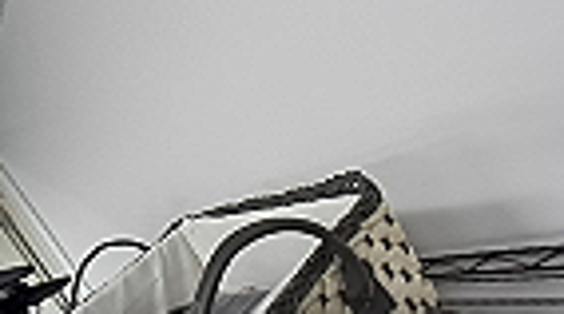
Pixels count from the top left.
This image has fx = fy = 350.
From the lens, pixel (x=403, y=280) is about 26.2 cm away.
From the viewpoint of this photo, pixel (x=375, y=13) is 34.3 cm away.
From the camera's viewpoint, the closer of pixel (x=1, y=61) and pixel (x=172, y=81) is pixel (x=172, y=81).
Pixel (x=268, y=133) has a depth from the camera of 50.8 cm.
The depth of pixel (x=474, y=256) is 39.7 cm.
